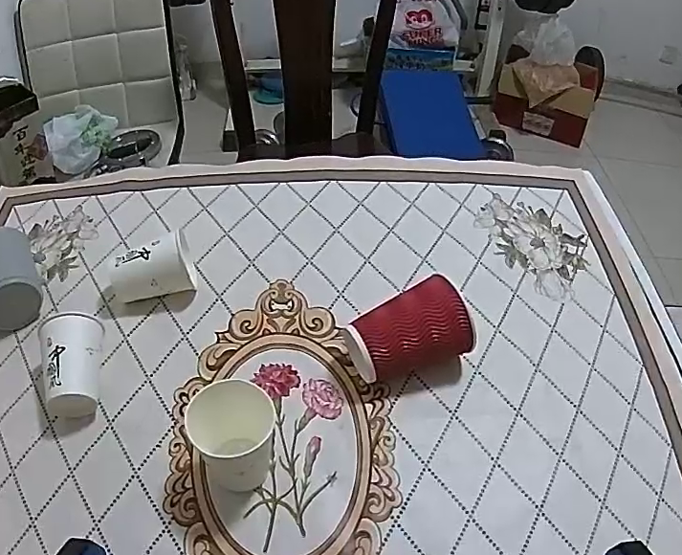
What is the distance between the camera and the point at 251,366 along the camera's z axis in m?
0.614

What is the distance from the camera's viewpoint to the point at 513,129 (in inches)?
93.76

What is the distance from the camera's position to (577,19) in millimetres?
2449

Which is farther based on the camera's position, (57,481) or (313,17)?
(313,17)

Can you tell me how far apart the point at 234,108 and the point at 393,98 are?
70.8cm

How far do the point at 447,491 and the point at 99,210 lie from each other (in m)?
0.603

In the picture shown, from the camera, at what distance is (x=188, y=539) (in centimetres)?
48.1

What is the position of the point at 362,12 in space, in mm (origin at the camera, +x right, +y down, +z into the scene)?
(82, -1131, 2329)

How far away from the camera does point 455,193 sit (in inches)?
32.56

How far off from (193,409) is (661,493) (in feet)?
1.546

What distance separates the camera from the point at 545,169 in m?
0.885

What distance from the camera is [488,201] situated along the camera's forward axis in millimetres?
819

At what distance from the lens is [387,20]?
1351 millimetres

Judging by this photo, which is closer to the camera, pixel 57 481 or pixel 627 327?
pixel 57 481

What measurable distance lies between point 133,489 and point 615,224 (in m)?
0.729

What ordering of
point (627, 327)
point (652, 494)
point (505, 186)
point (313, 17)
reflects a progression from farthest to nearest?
point (313, 17)
point (505, 186)
point (627, 327)
point (652, 494)

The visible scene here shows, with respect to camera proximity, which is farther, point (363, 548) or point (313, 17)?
point (313, 17)

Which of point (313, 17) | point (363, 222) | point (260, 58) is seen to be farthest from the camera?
point (260, 58)

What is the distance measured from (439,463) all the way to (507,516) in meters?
0.084

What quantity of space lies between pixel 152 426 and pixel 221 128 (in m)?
1.888

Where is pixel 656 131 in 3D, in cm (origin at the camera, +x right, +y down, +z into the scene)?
(151.2, -76.5, 252.7)

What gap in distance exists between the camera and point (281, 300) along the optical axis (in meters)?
0.677

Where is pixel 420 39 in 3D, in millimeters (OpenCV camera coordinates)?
(291, -913, 2106)
